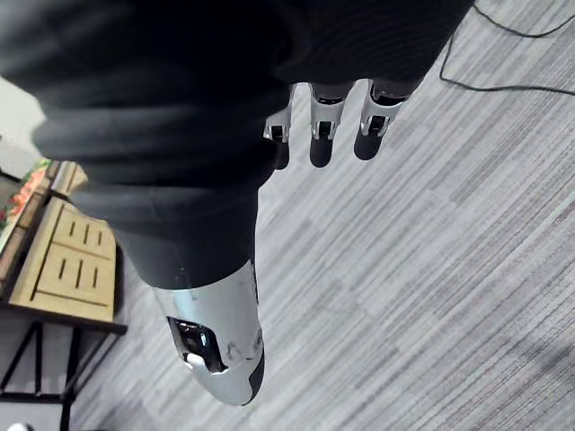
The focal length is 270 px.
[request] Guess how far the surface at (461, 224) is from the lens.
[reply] approximately 0.641 m
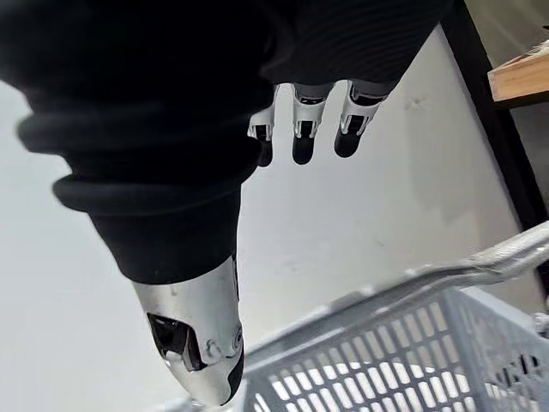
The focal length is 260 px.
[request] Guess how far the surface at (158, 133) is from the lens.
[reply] approximately 0.050 m
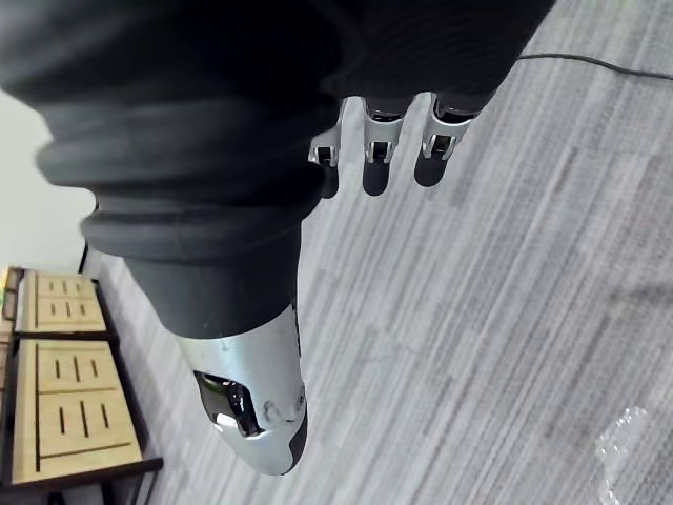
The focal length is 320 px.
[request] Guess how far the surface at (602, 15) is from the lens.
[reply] approximately 0.606 m
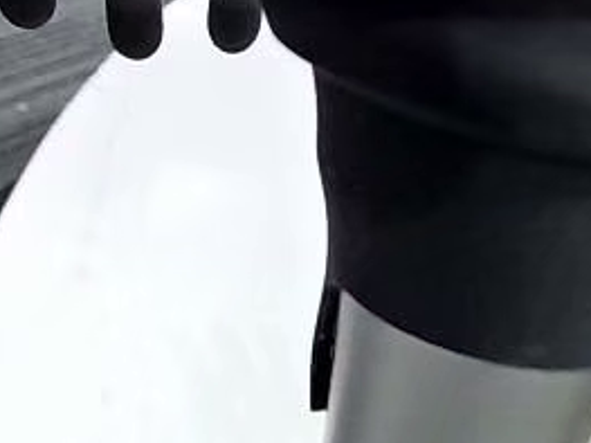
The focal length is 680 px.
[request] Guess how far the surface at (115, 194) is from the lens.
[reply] approximately 0.308 m
